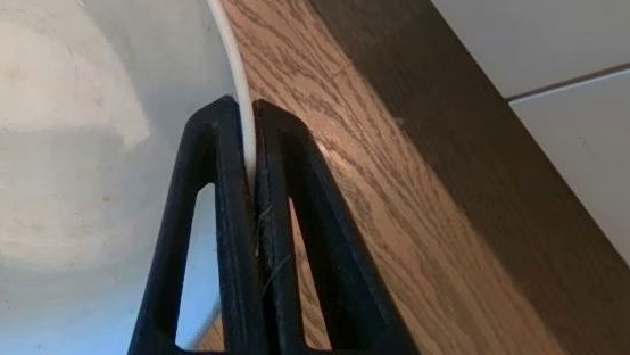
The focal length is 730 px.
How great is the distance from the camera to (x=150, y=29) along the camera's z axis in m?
0.150

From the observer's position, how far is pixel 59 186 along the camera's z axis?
16.8cm

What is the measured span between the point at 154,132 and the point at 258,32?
0.510 m

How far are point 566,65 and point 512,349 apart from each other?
30.3cm

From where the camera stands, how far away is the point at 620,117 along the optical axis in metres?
0.474

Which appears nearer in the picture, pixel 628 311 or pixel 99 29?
pixel 99 29

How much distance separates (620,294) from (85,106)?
2.121ft

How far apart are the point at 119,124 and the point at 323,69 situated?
513mm

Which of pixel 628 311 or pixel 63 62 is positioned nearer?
pixel 63 62

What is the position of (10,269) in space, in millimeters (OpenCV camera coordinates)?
(-72, 22, 166)

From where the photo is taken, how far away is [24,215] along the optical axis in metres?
0.169

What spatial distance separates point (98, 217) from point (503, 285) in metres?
0.569

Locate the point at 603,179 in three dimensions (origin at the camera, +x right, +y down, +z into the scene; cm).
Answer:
(18.9, 0.1, 53.8)

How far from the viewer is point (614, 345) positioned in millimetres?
710

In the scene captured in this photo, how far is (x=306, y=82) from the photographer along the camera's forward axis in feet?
2.175

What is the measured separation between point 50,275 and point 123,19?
2.48 inches

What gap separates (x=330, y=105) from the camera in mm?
666

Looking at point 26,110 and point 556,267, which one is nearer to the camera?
point 26,110

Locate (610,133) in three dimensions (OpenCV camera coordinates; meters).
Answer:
(0.179, -0.028, 0.496)

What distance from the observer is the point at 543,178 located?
0.701 metres

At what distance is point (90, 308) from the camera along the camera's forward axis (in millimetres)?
163
